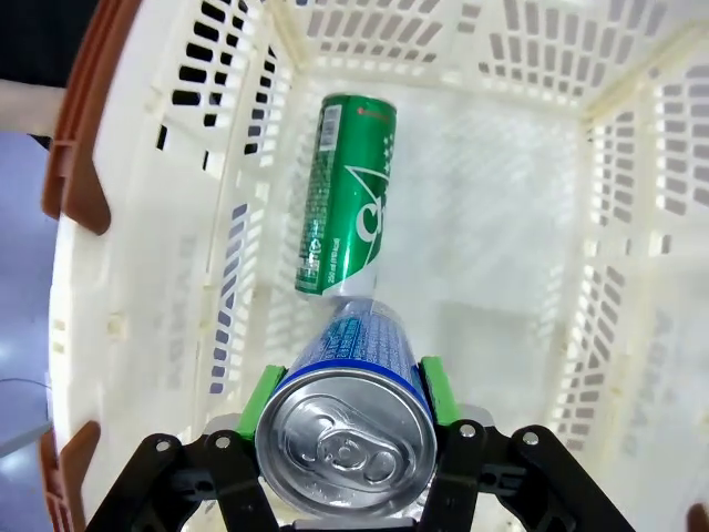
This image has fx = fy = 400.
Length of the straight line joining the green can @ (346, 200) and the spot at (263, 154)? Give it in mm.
about 71 mm
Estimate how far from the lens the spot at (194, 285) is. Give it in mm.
about 188 mm
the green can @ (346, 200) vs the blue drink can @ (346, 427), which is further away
the green can
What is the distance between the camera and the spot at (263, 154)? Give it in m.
about 0.257 m
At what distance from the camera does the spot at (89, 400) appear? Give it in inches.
about 4.4 in
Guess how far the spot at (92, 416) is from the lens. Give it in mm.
about 115 mm
